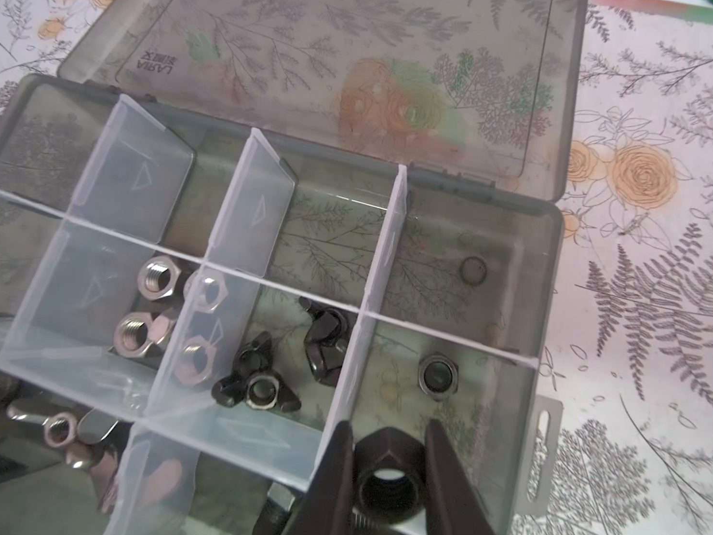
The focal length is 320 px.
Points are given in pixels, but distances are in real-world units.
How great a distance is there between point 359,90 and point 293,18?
3.11 inches

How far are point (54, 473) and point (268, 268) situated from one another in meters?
0.151

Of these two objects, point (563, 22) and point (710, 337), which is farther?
point (563, 22)

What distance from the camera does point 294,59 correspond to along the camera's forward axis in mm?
232

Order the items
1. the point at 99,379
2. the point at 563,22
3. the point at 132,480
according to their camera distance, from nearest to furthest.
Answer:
the point at 132,480
the point at 99,379
the point at 563,22

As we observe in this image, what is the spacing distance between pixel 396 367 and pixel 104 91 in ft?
0.706

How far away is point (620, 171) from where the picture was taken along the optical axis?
0.592 feet

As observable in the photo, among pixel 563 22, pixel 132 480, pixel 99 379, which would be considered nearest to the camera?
pixel 132 480

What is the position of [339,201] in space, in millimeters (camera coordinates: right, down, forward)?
(-10, -39, 205)

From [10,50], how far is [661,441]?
0.503 m

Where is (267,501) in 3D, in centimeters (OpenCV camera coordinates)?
(-4.2, 10.7, 16.9)

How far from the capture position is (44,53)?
27.2cm

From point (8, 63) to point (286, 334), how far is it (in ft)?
0.987

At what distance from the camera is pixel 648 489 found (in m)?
0.152

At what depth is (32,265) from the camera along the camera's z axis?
236 mm

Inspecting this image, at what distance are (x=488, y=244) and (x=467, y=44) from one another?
134 millimetres

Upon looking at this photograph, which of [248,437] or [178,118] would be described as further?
[178,118]

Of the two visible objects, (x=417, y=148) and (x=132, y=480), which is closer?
(x=132, y=480)

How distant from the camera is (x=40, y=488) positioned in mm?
185

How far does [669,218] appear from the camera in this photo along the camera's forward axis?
171mm

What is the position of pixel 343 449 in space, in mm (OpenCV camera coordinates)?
(-3, 42, 83)

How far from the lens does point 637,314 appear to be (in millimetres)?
166

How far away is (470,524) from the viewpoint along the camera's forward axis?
0.196ft
